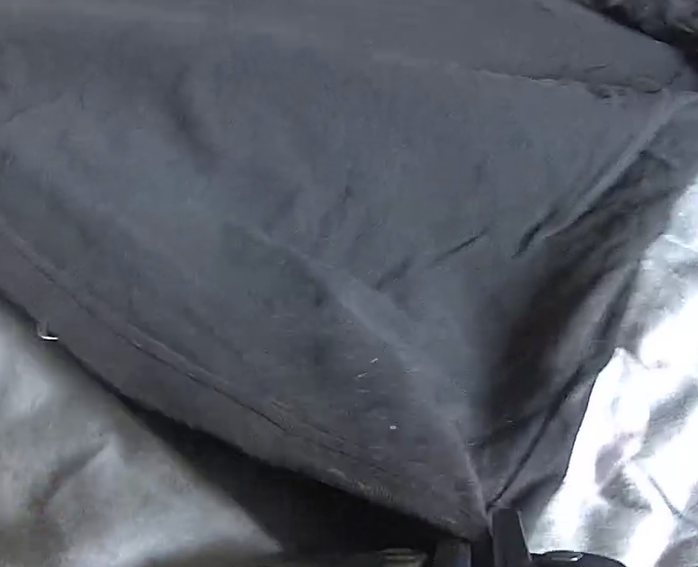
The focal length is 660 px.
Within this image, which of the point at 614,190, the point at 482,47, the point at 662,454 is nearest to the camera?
the point at 662,454

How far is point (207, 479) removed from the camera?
0.520 feet

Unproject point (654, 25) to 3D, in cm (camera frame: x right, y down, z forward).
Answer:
(19.5, -18.0, 39.4)

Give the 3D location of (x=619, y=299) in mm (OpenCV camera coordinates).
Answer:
(96, 4, 226)

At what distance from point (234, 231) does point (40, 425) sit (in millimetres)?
81

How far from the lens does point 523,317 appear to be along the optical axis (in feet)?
0.678

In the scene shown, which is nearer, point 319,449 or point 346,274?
point 319,449

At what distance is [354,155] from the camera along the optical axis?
0.231m

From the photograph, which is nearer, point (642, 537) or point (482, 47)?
point (642, 537)

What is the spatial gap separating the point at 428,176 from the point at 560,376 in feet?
0.279

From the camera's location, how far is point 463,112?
0.828ft

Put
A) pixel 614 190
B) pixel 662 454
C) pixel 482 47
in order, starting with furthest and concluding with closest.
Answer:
pixel 482 47 → pixel 614 190 → pixel 662 454

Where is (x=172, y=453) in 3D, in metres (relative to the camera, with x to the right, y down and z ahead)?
(-0.045, 0.041, 0.161)

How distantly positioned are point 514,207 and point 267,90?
0.099 m

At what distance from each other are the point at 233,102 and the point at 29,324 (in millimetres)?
103

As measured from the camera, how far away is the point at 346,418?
162 millimetres

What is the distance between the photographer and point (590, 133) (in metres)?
0.262

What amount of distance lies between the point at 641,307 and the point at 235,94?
0.556 feet

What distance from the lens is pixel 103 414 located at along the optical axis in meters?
0.168

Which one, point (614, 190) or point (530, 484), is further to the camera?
point (614, 190)

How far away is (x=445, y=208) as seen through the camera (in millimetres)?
228

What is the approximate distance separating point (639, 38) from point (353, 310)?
316 millimetres

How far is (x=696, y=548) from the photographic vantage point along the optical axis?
0.579ft
